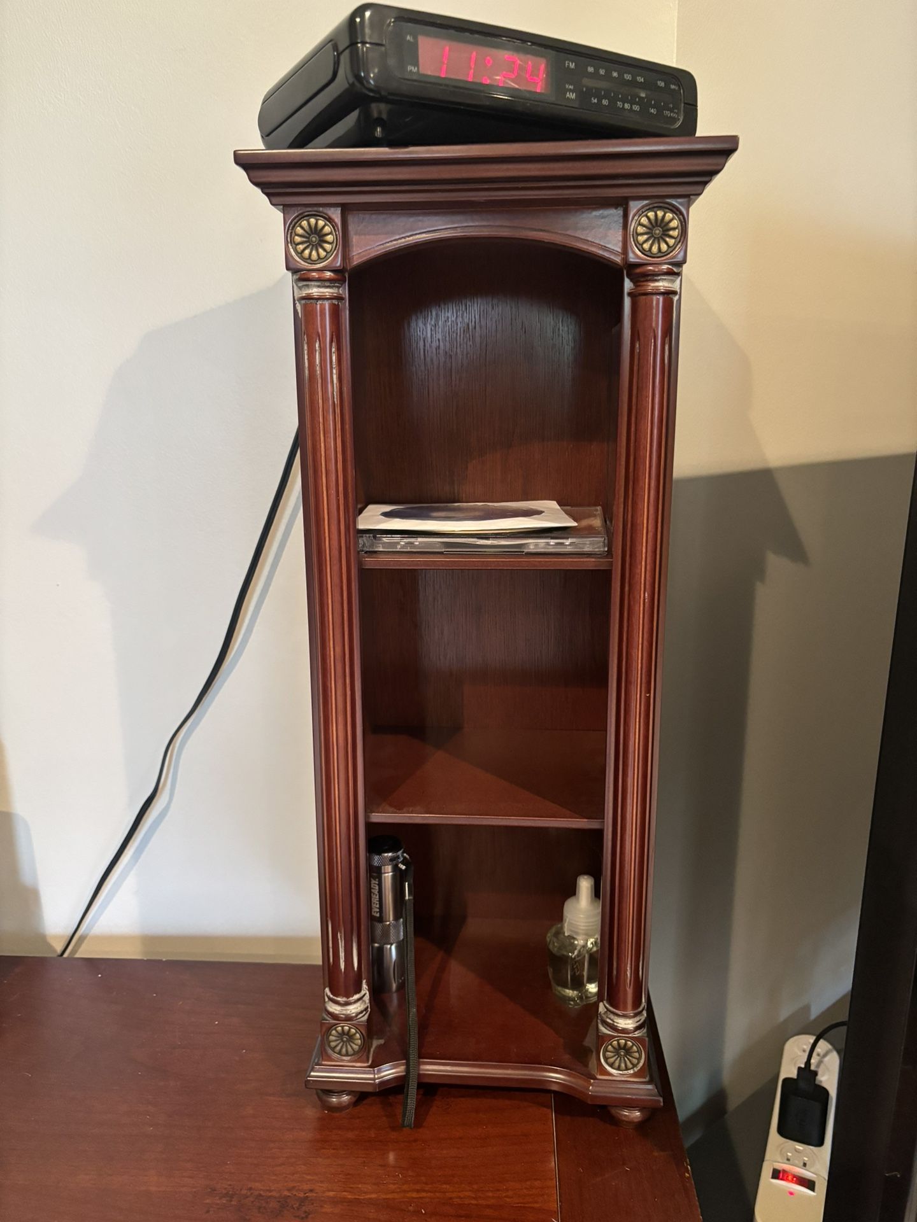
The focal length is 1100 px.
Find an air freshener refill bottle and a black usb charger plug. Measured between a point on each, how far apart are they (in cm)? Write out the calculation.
Air freshener refill bottle: pixel (576, 946), depth ≈ 67.2 cm
Black usb charger plug: pixel (805, 1101), depth ≈ 70.7 cm
Gap in the image plane ≈ 18.7 cm
Depth gap = 70.7 - 67.2 = 3.5 cm
Distance = √(gap in the image plane² + depth gap²) = √(18.7² + 3.5²) = 19.0 cm
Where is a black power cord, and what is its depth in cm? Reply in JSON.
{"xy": [197, 701], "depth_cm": 78.0}
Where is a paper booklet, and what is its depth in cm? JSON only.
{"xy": [467, 519], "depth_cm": 60.2}
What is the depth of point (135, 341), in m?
0.734
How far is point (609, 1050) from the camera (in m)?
0.609
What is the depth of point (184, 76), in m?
0.700
